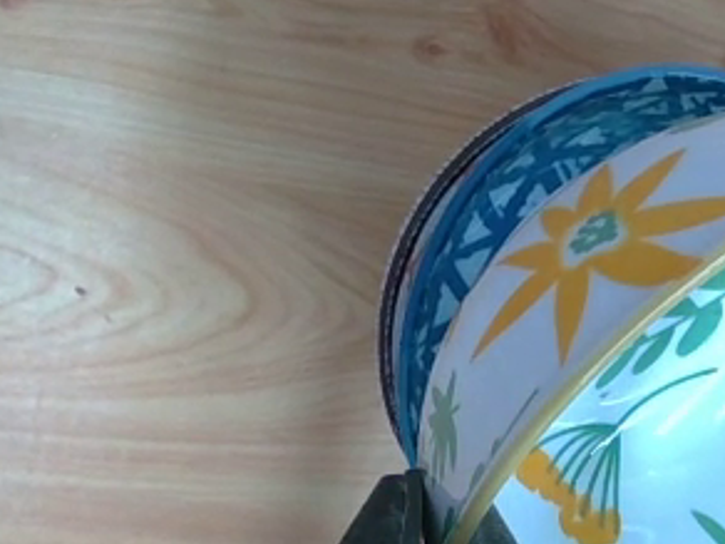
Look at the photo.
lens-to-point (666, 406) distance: 7 in
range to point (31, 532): 10 in
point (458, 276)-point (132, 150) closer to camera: point (458, 276)
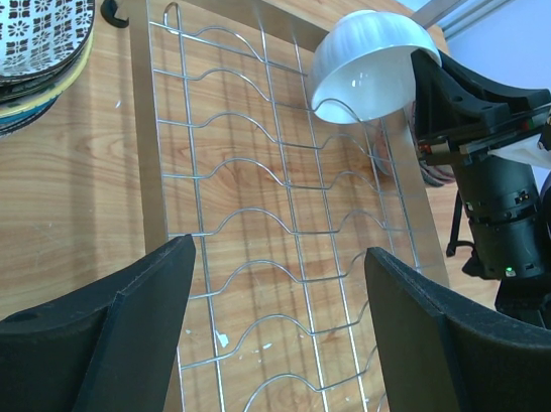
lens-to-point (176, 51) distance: 13 in
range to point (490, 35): 31 in
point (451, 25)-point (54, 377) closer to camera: point (54, 377)
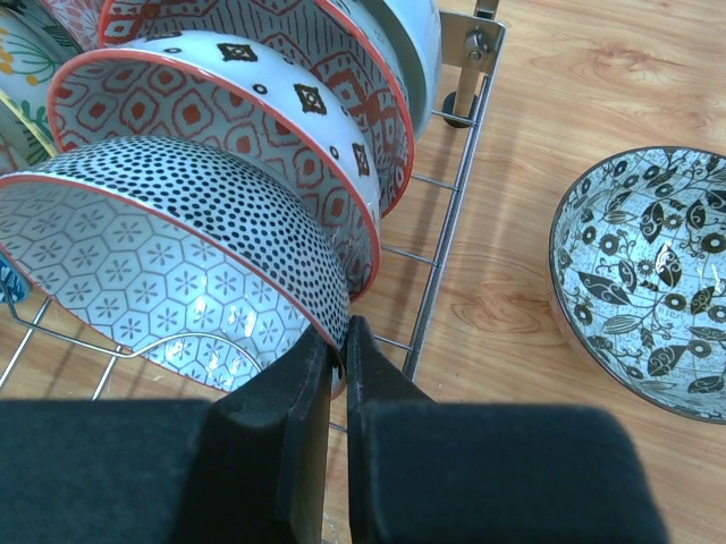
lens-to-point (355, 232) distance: 6 in
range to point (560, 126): 11 in
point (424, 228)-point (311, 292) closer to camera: point (311, 292)
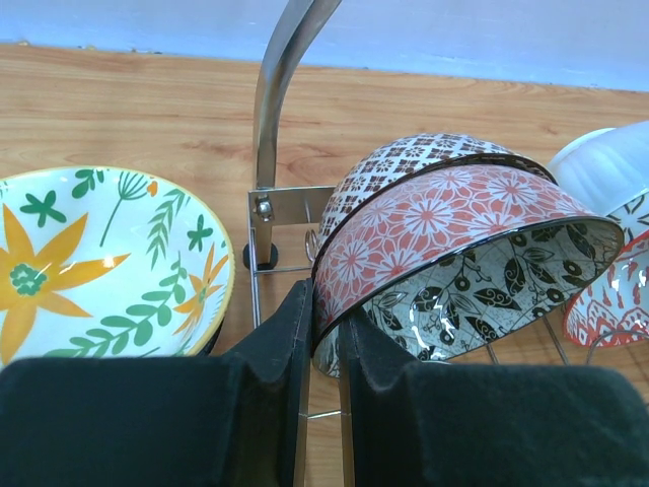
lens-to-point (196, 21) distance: 16 in
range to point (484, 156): 5 in
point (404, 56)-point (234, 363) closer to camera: point (234, 363)
